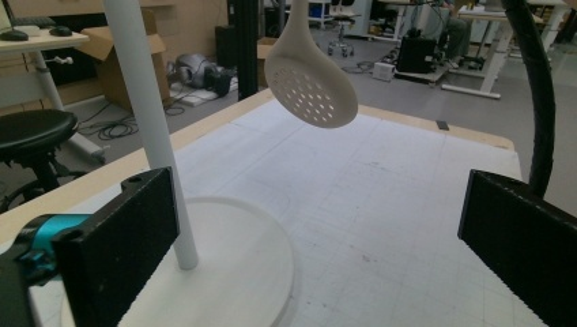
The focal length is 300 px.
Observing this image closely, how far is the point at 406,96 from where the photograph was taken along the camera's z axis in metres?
2.67

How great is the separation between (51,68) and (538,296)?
9.127 ft

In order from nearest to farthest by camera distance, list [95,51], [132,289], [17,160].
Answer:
[132,289]
[17,160]
[95,51]

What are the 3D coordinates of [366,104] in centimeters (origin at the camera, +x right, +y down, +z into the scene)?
(65.0, -49.3, 246.1)

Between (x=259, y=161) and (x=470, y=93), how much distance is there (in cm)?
297.5

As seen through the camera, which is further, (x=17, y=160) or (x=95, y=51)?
(x=95, y=51)

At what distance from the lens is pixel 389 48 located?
4302mm

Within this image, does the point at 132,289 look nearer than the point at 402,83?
Yes

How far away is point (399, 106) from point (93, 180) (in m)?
2.38

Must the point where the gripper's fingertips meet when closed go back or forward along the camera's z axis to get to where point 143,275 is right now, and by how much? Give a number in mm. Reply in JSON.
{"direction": "back", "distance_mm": 40}

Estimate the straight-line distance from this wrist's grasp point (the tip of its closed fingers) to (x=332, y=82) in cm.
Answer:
10.9

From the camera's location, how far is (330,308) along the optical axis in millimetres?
267

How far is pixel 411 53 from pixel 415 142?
2890 millimetres

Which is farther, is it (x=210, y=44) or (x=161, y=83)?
(x=210, y=44)

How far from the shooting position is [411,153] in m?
0.51

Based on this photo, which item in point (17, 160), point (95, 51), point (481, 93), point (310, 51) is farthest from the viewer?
point (481, 93)

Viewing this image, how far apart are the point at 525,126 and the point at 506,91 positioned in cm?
88.2

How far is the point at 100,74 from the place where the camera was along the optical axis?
2.25m

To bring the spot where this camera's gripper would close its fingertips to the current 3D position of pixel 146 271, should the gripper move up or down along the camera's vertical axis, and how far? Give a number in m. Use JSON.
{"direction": "down", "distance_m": 0.020}

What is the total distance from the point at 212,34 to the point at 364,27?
2304mm

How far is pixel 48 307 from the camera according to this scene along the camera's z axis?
256mm

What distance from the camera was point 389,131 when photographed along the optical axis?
584mm

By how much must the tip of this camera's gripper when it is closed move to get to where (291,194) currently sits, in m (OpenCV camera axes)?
(-0.005, 0.035, 0.292)

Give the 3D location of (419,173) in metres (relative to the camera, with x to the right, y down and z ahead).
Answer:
(0.205, 0.016, 0.462)

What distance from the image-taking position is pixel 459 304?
0.27 meters

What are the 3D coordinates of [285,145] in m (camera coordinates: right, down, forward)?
(-0.006, -0.032, 0.522)

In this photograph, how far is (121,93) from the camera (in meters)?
2.17
